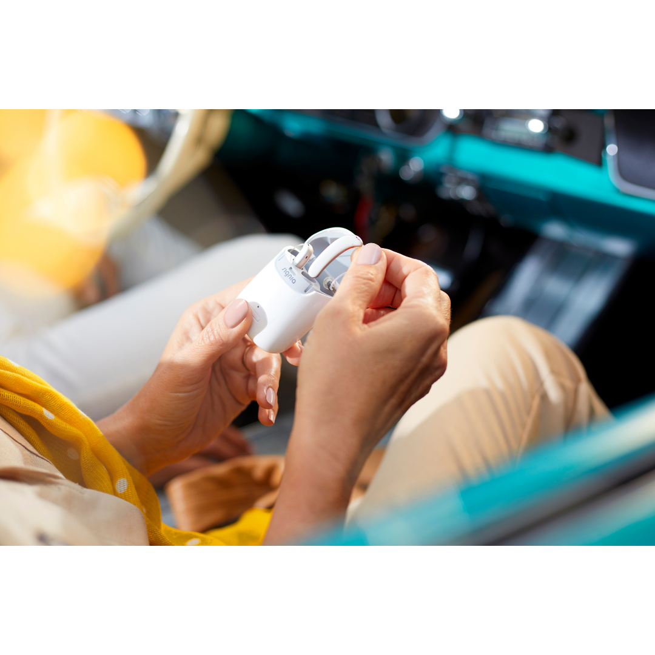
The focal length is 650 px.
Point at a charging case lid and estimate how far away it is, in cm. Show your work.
Pixel: (321, 245)
Endpoints: (329, 227), (330, 295)
Apparent size = sqrt((330 - 329)**2 + (295 - 227)**2) = 68 px
Actual size ~ 3.7 cm
Depth = focal length * actual size / apparent size = 650 * 3.7 / 68 = 35.4 cm
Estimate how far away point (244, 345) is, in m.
0.373
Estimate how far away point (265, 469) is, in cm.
51.1
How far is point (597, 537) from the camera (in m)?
0.365
